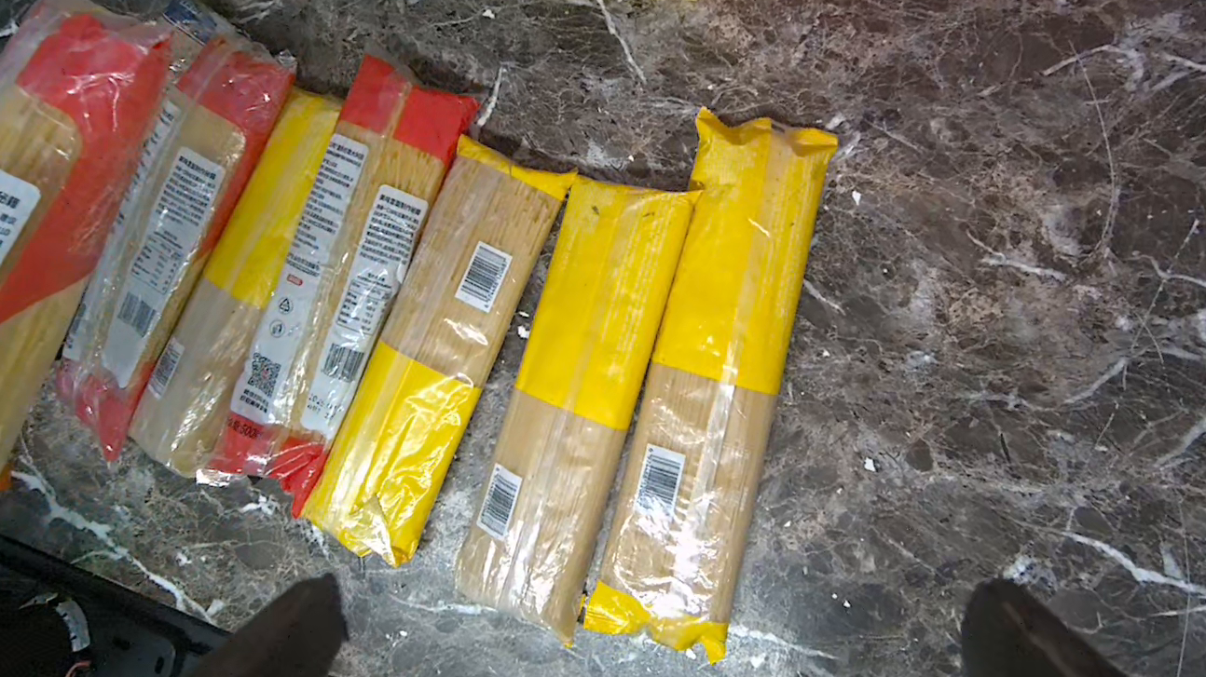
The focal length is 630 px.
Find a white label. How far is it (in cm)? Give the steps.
Position in the image: (193, 182)
Edges: (113, 378), (205, 157)
Size in pixels = √((205 - 113)² + (378 - 157)²) = 239 px
True size ≈ 16.2 cm
Depth = focal length · true size / size in pixels = 630 · 16.2 / 239 = 42.7 cm
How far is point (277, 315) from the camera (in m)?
0.42
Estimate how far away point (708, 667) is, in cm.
39.3
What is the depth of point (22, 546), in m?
0.48
